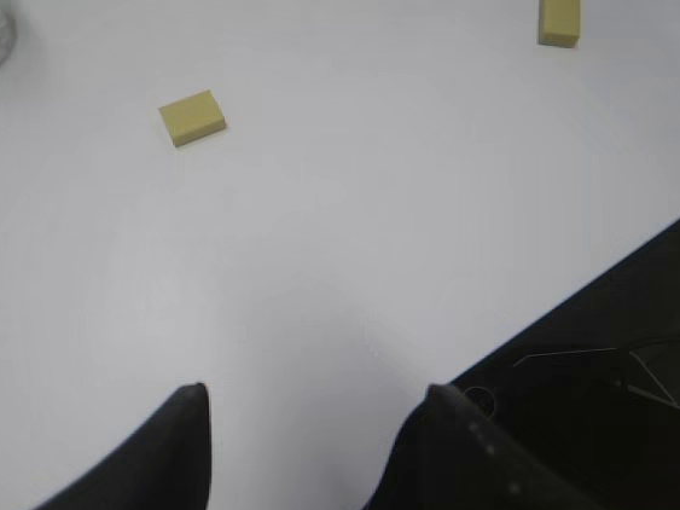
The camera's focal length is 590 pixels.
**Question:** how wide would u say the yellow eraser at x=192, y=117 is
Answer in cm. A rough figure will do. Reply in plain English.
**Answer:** The yellow eraser at x=192, y=117: about 3 cm.

